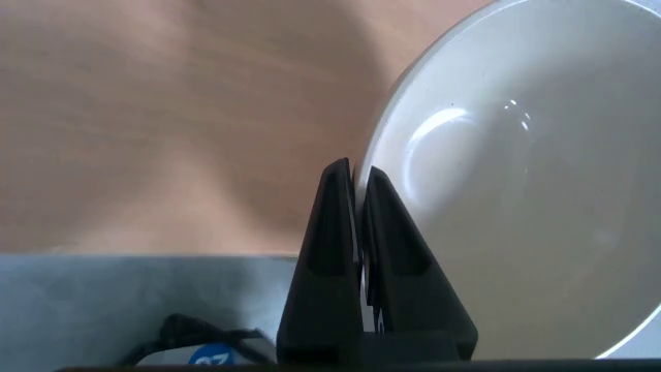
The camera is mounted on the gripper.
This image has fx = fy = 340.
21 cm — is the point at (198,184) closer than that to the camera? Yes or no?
yes

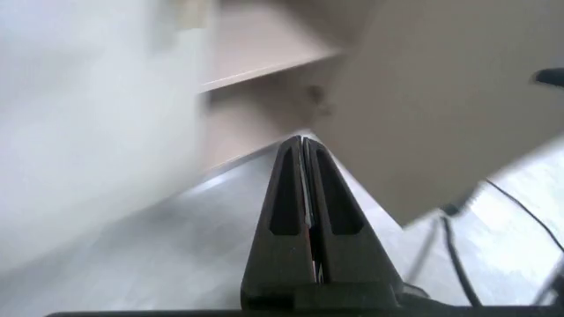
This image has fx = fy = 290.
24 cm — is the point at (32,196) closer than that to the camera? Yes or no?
no

